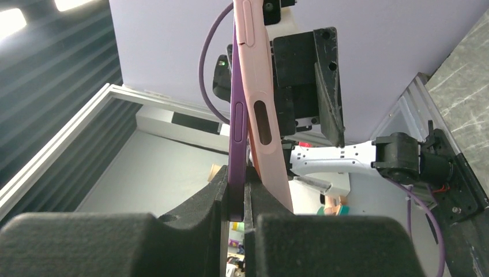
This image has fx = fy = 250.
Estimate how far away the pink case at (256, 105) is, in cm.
11.5
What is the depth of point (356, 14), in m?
0.593
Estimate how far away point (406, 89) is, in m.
0.706
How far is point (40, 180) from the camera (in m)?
2.312
